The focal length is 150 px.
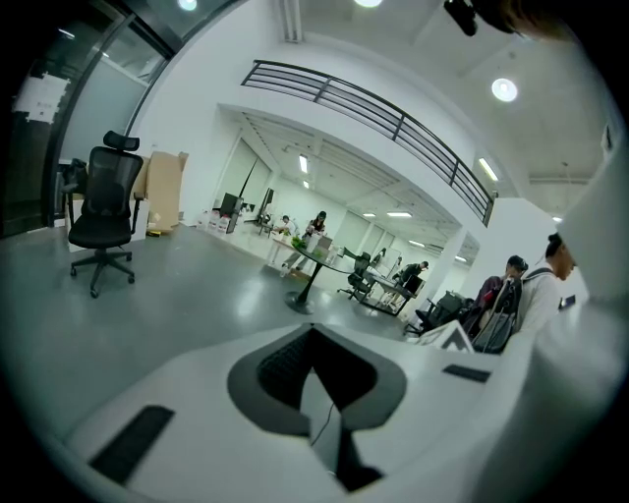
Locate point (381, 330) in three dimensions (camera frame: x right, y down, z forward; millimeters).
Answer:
(1017, 1221, 1998)

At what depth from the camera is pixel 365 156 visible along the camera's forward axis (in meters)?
2.08

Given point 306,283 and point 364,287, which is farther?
point 364,287

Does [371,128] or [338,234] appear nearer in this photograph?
[371,128]

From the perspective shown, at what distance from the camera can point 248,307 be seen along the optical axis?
132.4 centimetres

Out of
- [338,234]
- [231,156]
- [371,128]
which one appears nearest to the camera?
[371,128]

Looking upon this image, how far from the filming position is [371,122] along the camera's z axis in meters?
1.85

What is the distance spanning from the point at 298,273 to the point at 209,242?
1.70m

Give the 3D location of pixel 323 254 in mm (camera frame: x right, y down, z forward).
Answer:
(90, 42, 1541)

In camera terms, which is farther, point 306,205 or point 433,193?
point 306,205

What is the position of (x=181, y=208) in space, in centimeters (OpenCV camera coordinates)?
(-235.4, -74.4, 203.4)

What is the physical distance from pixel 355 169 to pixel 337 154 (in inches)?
22.72

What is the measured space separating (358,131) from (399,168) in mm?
864

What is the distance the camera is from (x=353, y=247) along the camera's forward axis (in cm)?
498.9

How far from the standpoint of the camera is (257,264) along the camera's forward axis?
7.813ft

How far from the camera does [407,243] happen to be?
15.442ft

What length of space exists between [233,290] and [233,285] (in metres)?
0.10

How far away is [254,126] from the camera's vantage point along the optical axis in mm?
2543

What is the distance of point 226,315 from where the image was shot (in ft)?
3.61

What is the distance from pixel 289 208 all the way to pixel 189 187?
3267mm

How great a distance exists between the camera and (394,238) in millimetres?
4731

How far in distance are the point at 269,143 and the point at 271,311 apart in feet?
14.42

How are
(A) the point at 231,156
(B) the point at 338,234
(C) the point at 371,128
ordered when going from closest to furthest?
(C) the point at 371,128
(A) the point at 231,156
(B) the point at 338,234
